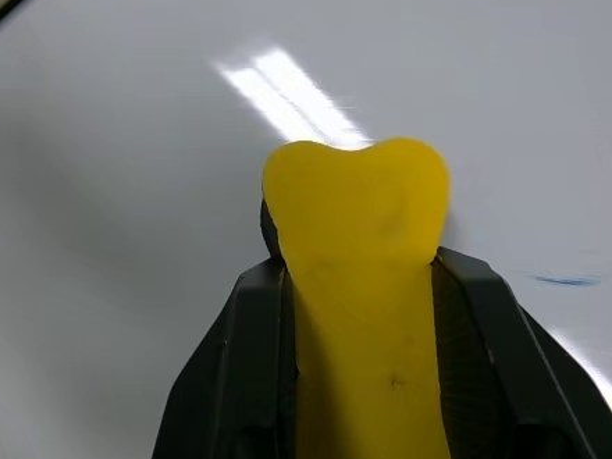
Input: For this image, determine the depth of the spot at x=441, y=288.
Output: 8.8 cm
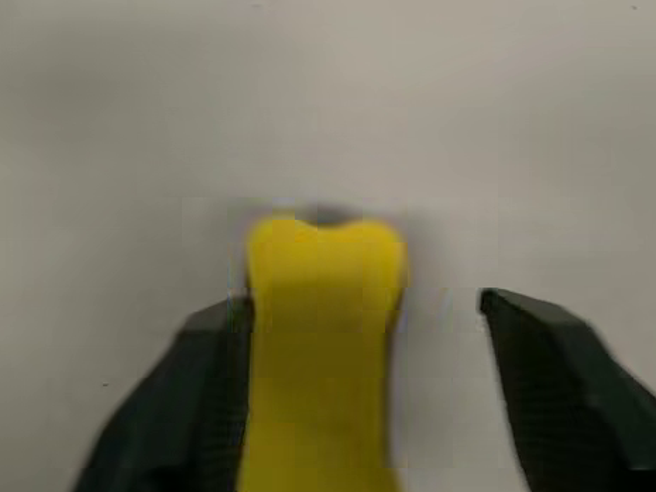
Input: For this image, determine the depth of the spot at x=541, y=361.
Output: 8.0 cm
